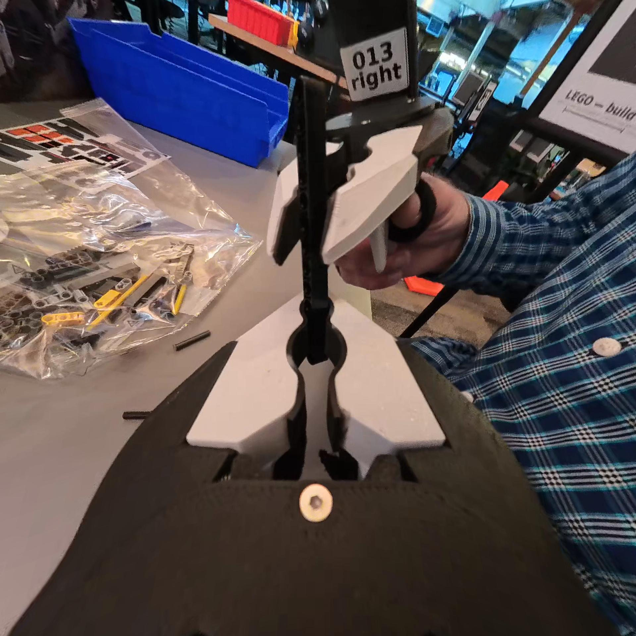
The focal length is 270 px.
Operator: Give the 3D distance separating the grey table @ 86,430 and the spot at pixel 266,52. Use cm. A rough figure will do. Don't use digits.
Robot: One hundred eighty-eight centimetres
Operator: how far away is the grey table @ 86,430 from the camera in this shot
Use cm. A rough figure will do. Don't use digits.
Robot: Seventeen centimetres
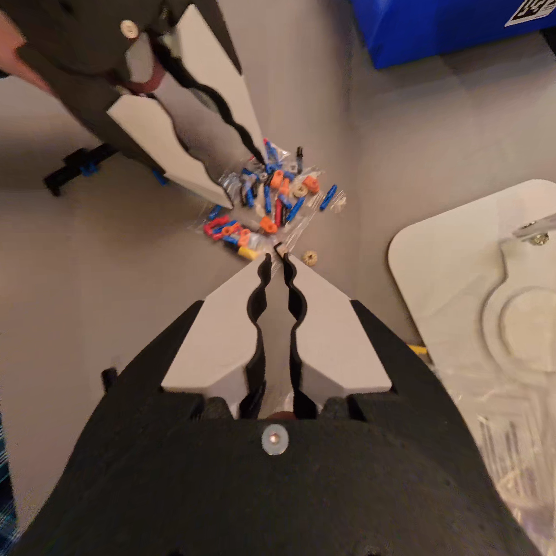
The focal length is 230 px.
Operator: Give the 3D distance separating the bag @ 301,222 and the white board @ 451,270. Use cm. A rough figure will do. Don't use digits.
Robot: Thirteen centimetres
Operator: how far away is the bag @ 301,222 from the camera in this shot
Use cm. A rough figure will do. Don't use digits.
Robot: Twenty-one centimetres
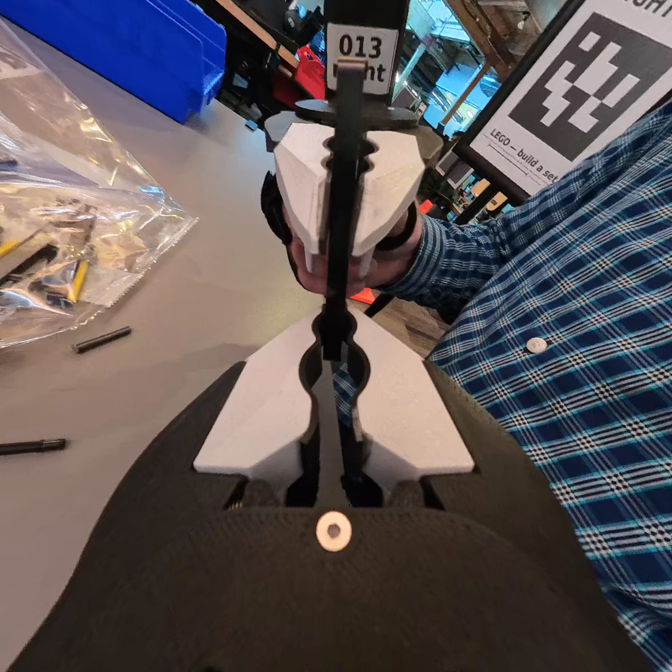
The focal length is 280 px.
Operator: Give the 3D distance separating the spot at pixel 180,219 and the long black lego beam @ 343,182. Use cm. A rough figure will do. Don't use digits.
Robot: Twenty-six centimetres
Operator: how far away is the spot at pixel 506,132 from the camera in this shot
Use cm. A rough figure will do. Don't use digits.
Robot: Fifty-three centimetres
